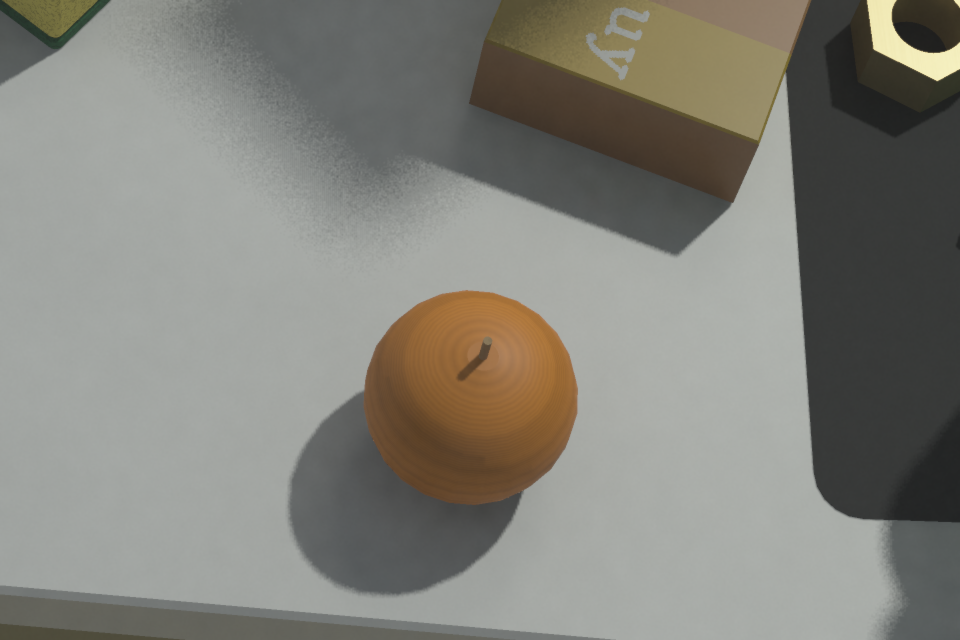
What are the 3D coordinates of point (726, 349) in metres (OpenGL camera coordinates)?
(0.075, -0.009, -0.816)

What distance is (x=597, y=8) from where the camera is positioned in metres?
0.816

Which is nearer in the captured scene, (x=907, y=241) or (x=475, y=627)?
(x=475, y=627)

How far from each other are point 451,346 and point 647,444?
8.6 centimetres

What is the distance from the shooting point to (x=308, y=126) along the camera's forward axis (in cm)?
83.2

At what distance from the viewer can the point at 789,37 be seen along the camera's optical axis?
0.821 meters

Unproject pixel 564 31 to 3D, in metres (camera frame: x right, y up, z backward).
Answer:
(0.026, 0.087, -0.811)

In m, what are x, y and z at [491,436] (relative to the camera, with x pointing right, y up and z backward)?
(0.003, -0.032, -0.740)

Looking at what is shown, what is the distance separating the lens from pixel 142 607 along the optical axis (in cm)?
76.1

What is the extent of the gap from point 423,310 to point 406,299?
0.054 m

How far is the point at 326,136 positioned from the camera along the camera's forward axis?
32.71 inches

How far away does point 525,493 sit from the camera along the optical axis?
788mm

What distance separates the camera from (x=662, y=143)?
822mm

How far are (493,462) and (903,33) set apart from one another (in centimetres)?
22.9

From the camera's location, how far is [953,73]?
0.846m

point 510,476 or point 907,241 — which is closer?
point 510,476

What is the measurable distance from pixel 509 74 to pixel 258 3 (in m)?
0.088

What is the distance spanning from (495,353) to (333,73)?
0.459 ft

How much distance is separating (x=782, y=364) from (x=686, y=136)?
75mm

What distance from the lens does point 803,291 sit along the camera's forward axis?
0.828 m
